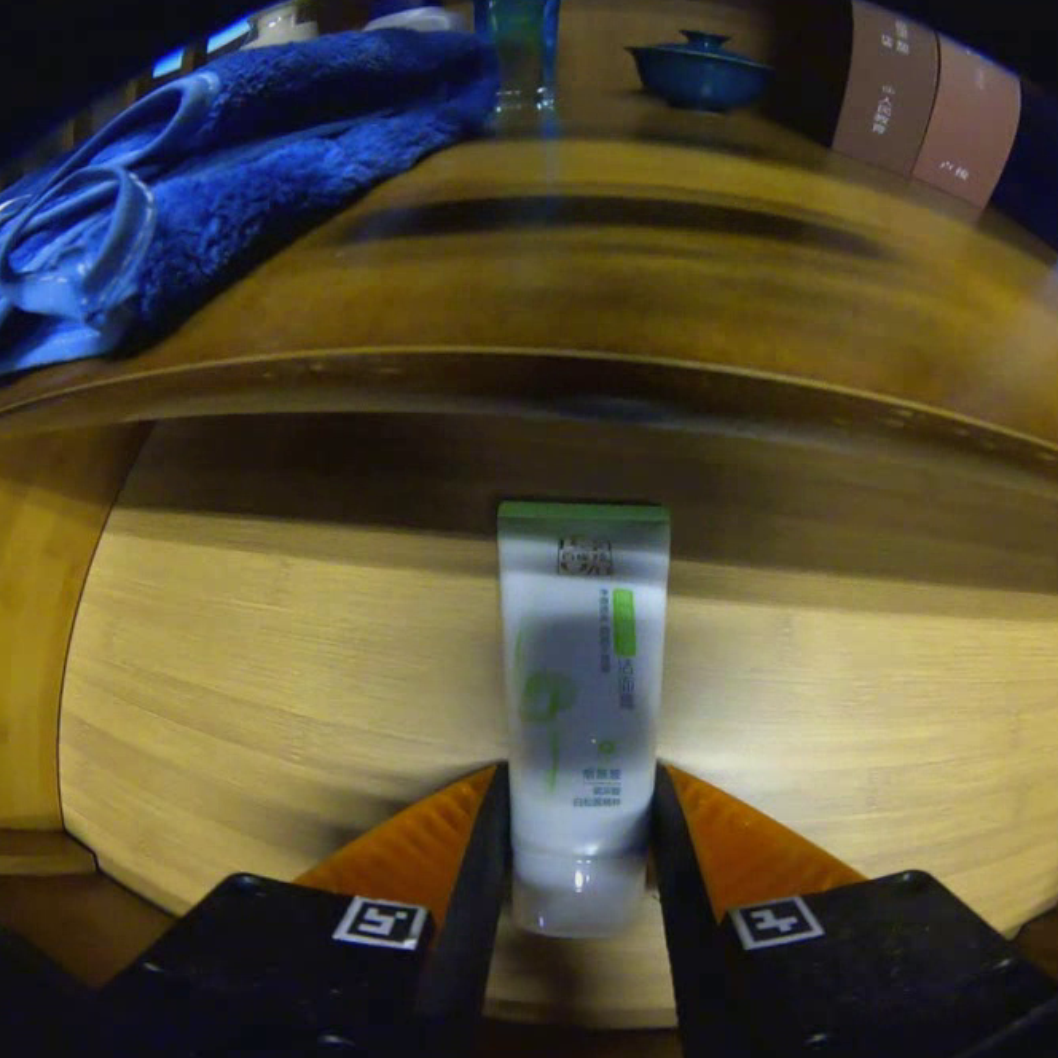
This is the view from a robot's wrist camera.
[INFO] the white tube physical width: 0.037 meters
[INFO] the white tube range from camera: 0.136 meters
